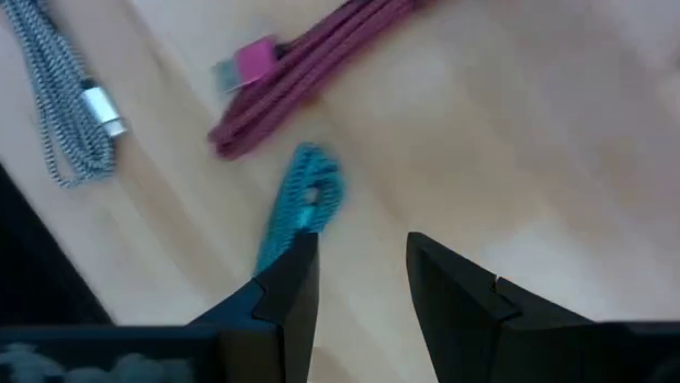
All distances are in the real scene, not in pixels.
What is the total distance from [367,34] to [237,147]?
6.4 centimetres

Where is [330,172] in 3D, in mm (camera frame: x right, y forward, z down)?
(-4, 141, -7)

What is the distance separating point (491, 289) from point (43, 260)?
266 millimetres

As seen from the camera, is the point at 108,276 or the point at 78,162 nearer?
the point at 78,162

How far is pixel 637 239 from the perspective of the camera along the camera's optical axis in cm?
11.5

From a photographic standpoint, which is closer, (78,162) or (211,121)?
(211,121)

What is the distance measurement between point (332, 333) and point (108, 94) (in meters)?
0.16

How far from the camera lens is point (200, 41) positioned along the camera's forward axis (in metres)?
0.15

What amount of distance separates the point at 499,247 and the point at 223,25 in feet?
0.46

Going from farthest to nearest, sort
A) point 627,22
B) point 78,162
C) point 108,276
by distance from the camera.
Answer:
point 108,276 → point 78,162 → point 627,22

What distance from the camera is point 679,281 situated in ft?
0.38

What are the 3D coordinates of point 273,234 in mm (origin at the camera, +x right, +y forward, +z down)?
(-28, 151, 18)

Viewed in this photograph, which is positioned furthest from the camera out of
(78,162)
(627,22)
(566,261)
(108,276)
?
(108,276)

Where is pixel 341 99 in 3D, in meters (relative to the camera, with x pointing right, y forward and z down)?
(0.001, 0.136, -0.035)

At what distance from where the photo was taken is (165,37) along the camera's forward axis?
0.509 feet

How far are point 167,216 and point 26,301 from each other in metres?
0.14

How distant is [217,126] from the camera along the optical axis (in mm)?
142

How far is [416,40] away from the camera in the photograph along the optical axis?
123mm

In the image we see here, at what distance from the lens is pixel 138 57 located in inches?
6.38

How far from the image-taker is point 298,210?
143mm

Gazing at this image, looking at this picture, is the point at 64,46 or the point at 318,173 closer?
the point at 318,173

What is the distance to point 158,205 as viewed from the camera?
0.18 metres

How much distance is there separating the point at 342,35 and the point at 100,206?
165 mm
